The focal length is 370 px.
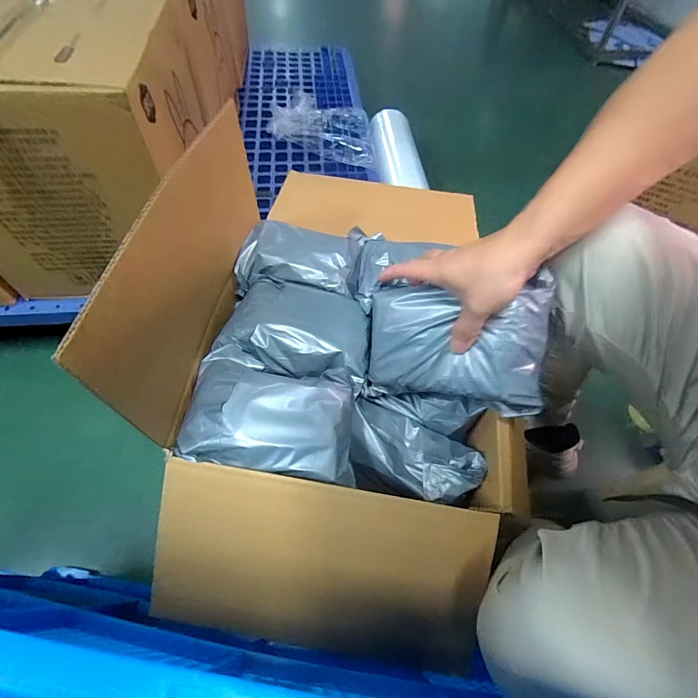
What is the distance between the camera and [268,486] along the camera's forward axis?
0.36 m

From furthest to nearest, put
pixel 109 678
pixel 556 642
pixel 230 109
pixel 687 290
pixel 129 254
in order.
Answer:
pixel 230 109, pixel 687 290, pixel 129 254, pixel 556 642, pixel 109 678

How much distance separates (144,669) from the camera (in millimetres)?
172

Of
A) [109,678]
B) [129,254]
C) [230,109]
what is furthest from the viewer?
[230,109]

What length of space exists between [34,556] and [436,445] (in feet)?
2.33

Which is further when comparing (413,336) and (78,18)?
(78,18)

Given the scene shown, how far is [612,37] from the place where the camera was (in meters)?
1.85

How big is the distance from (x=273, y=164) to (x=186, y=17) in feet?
1.19

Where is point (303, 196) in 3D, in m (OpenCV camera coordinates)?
(-0.078, -0.260, 0.627)

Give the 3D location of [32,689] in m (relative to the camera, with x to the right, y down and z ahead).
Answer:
(-0.140, 0.151, 0.164)

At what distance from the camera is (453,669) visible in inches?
14.43

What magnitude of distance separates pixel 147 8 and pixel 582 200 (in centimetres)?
72.1

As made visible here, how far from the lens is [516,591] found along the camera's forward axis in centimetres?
26.3

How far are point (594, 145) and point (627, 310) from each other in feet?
0.54

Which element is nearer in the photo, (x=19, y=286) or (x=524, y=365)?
(x=524, y=365)

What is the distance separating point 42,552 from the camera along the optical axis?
25.10 inches

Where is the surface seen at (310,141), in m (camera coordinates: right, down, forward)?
(-0.113, -0.607, 1.078)

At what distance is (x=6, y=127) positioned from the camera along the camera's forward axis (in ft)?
1.48

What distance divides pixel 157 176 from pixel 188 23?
42.3cm

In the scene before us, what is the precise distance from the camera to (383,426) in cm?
45.7

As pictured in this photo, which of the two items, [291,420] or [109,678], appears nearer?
[109,678]

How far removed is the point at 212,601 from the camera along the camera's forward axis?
0.37 metres

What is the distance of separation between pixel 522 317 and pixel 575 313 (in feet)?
0.24
